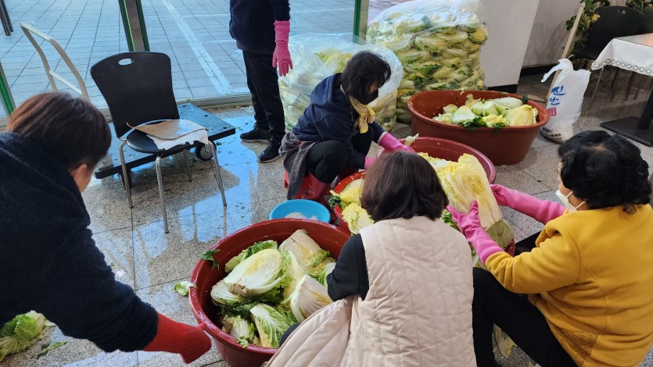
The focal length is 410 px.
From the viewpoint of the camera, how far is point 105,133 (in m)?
1.17

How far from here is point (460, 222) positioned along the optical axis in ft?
5.79

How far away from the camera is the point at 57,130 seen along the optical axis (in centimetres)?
106

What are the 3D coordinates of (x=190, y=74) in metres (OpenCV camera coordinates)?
(-1.62, -1.30, 4.86)

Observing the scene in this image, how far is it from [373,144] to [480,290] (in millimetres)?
2337

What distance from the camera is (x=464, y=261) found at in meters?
1.18

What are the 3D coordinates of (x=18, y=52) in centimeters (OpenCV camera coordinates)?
(-325, -138, 430)

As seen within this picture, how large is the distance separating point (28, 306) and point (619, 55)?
4.89 m

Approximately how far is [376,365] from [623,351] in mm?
784

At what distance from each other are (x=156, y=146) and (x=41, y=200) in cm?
153

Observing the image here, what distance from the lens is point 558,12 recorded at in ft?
18.0

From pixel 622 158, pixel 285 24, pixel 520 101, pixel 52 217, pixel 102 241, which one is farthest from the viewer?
pixel 520 101

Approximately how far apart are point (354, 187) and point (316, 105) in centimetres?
56

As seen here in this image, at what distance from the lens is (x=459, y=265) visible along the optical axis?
1161 millimetres

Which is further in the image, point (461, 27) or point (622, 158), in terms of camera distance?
point (461, 27)

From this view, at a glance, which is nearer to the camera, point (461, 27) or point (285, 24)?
point (285, 24)

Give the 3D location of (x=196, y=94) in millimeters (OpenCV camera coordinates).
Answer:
(-1423, -982, 4465)

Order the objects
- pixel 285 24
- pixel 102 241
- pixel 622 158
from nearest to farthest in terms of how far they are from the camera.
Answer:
pixel 622 158
pixel 102 241
pixel 285 24

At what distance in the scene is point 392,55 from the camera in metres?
3.70

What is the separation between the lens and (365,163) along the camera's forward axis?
2670 mm

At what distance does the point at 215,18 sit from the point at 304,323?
5.29 meters

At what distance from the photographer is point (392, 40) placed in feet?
12.8
